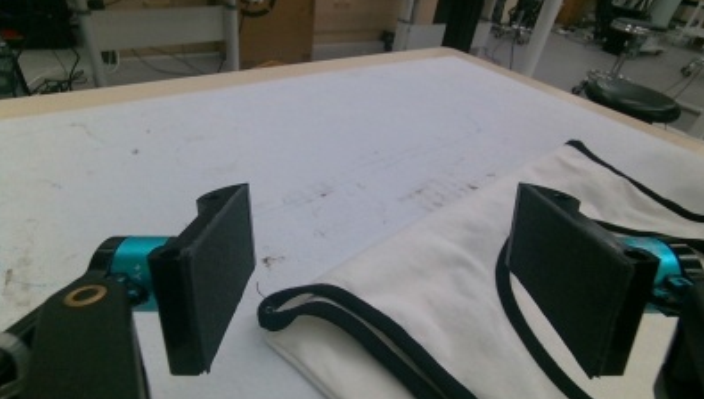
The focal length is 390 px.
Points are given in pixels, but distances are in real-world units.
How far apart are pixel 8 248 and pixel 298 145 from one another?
0.206 meters

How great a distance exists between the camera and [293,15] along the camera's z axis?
2.245 metres

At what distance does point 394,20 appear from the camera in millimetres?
2831

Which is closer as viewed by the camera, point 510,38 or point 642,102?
point 642,102

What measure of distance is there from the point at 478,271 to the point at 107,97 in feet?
1.190

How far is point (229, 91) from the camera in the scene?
0.407m

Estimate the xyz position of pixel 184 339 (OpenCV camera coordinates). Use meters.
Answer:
(-0.032, 0.027, 0.073)

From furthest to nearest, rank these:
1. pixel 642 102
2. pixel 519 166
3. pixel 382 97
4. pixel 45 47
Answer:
1. pixel 45 47
2. pixel 642 102
3. pixel 382 97
4. pixel 519 166

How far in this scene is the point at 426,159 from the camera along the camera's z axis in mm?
346

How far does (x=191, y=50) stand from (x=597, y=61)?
10.262 ft

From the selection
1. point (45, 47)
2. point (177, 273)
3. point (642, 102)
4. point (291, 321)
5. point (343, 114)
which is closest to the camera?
point (177, 273)

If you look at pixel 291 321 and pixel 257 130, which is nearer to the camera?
pixel 291 321

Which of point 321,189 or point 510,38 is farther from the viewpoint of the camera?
point 510,38

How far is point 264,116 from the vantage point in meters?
0.372

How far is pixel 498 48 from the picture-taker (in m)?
2.649

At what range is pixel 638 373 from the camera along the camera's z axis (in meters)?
0.196

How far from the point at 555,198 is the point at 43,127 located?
369 millimetres

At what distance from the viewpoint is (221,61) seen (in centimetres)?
210.8

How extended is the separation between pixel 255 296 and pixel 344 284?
0.049 metres

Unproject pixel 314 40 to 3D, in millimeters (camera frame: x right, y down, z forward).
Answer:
(-242, -1027, 2500)

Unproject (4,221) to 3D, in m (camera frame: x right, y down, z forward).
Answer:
(-0.202, 0.013, 0.221)

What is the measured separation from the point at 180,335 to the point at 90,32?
5.808ft

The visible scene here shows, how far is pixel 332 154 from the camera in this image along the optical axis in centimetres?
33.2
